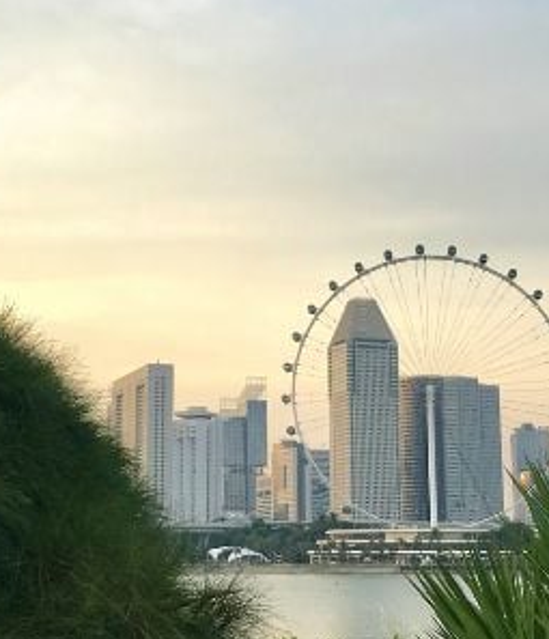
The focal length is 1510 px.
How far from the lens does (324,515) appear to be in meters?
37.8

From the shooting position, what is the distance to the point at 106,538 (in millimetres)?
4620

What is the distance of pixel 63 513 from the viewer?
470 centimetres

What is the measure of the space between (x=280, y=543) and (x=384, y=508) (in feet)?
35.4

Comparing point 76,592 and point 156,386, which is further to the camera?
point 156,386

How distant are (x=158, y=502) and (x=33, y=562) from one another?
46.8 inches

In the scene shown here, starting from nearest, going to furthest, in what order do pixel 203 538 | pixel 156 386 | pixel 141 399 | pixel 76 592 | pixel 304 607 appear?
pixel 76 592
pixel 203 538
pixel 304 607
pixel 141 399
pixel 156 386

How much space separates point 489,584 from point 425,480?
1388 inches

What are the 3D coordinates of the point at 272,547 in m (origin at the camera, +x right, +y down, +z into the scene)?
(-0.04, 3.80, 24.87)

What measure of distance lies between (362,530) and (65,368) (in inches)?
1193

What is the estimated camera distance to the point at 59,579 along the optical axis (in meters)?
4.41

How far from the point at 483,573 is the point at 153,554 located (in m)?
1.01

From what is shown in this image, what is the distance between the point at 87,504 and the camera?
4837mm

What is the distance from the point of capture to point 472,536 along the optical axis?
16.0 feet

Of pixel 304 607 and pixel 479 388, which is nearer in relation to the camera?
pixel 304 607

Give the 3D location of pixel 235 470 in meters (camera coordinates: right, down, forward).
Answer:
(-0.80, 3.13, 31.05)

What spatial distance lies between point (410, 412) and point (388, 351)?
1700mm

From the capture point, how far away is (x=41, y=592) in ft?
14.2

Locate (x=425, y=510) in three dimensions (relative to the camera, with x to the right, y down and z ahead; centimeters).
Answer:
(396, 503, 3923)

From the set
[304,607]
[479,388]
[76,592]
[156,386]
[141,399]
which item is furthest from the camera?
[479,388]

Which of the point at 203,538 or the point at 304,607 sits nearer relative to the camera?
the point at 203,538

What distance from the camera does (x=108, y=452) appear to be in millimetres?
5434

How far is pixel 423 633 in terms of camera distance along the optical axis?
185 inches
